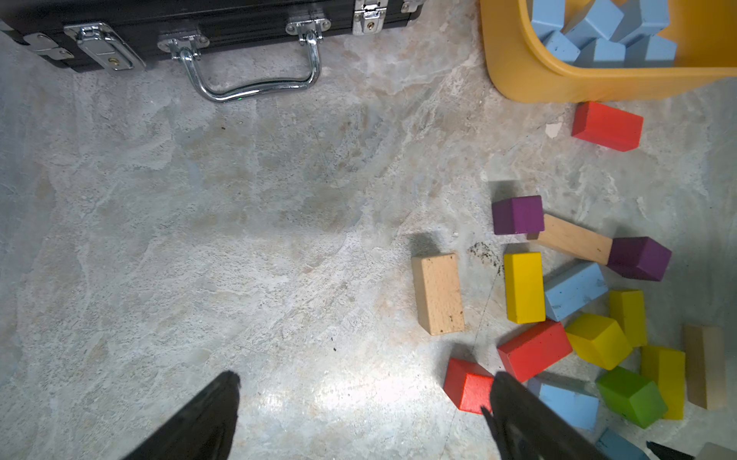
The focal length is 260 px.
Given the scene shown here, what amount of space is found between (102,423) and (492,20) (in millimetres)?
451

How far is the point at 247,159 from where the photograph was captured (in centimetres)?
22.6

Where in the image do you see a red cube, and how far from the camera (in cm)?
(469, 386), 21.0 cm

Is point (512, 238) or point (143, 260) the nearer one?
point (143, 260)

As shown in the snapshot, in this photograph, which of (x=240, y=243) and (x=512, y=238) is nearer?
(x=240, y=243)

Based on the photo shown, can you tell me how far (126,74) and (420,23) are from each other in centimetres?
26.2

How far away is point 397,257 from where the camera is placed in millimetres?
238

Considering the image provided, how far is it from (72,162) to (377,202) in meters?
0.254

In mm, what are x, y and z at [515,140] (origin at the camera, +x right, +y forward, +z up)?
(150, 255, 87)

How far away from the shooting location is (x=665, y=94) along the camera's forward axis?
24.9 cm

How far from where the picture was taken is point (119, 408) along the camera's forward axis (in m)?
0.209

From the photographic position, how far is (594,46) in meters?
0.235

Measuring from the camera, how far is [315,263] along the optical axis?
0.753 ft

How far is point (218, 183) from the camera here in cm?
22.3

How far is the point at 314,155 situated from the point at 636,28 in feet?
1.068

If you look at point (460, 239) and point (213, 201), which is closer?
point (213, 201)

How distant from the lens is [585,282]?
9.54 inches

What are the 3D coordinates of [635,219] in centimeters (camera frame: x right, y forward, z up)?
(28.1, 26.7, 1.5)
